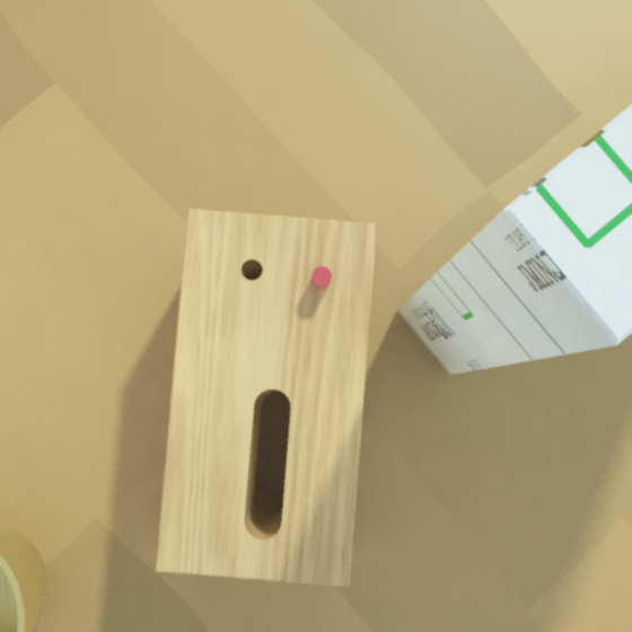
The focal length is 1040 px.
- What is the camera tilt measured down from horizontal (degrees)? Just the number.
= 85
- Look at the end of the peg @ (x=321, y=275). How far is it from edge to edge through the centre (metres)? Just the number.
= 0.006
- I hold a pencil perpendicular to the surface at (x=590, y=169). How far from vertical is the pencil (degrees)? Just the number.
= 0
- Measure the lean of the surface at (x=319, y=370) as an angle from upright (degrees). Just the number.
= 90
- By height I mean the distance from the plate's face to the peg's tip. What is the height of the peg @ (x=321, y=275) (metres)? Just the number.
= 0.010
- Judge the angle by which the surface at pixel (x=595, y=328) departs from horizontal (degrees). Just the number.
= 89
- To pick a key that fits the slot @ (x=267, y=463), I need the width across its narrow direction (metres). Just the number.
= 0.011
